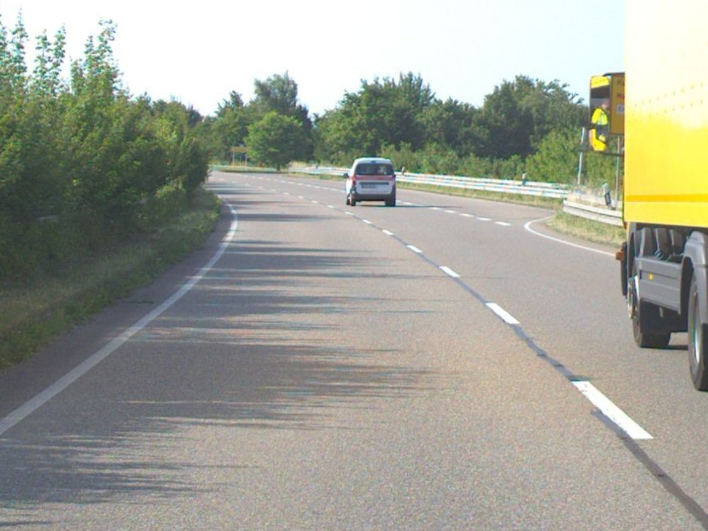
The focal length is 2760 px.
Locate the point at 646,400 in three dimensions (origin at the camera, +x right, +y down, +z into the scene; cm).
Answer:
(196, 90, 1853)

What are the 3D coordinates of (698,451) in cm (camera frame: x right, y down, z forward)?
(190, 102, 1519)

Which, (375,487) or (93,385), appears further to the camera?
(93,385)

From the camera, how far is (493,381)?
1980cm

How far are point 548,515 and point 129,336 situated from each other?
12.7m

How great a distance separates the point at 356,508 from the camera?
41.0 feet

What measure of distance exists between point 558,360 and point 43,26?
1307 cm

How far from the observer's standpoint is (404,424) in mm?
16763

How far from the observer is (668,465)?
14.5 m

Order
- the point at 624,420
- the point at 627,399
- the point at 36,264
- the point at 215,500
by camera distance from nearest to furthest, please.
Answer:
the point at 215,500, the point at 624,420, the point at 627,399, the point at 36,264

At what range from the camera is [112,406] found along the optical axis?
1776 cm

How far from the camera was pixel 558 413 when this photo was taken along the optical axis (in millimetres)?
17505

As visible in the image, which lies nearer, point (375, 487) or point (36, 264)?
point (375, 487)

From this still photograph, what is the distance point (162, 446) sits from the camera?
49.8ft

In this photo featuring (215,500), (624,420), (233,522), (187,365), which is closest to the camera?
(233,522)

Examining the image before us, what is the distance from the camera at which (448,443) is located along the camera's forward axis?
51.0 feet

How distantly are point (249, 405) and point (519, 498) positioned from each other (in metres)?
5.18

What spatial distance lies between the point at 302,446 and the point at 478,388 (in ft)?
14.1

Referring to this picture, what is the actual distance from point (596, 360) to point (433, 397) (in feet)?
13.1

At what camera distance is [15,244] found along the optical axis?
2866 centimetres

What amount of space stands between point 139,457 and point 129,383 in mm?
4866

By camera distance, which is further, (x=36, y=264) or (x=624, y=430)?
(x=36, y=264)

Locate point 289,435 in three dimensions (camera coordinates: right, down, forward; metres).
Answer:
(-0.38, 0.98, 15.98)
